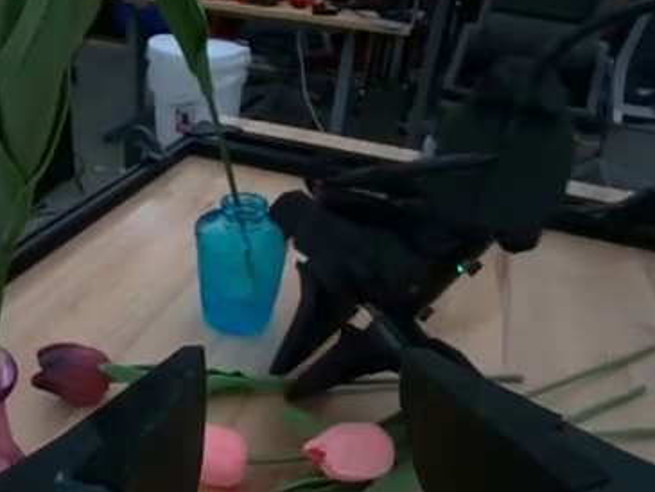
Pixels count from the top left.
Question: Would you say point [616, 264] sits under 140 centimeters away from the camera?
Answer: yes

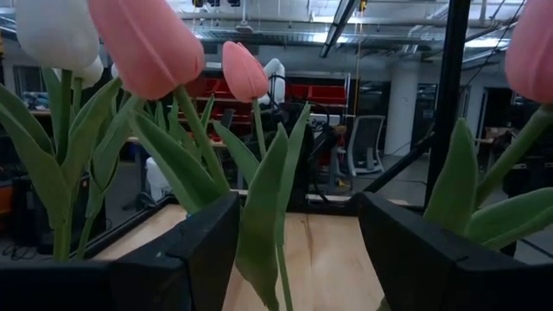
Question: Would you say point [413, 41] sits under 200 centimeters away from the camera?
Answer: no

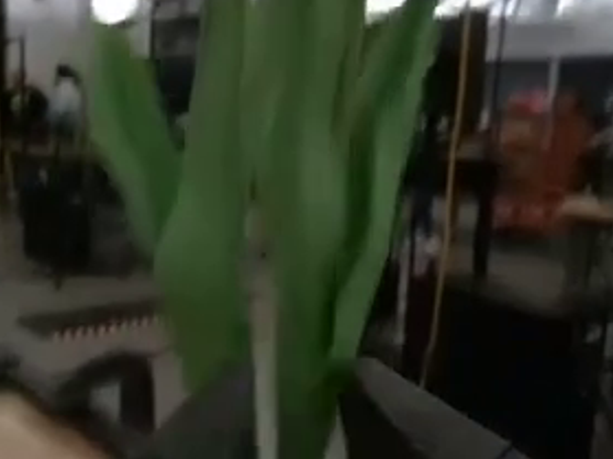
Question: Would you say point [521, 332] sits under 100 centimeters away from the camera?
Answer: no

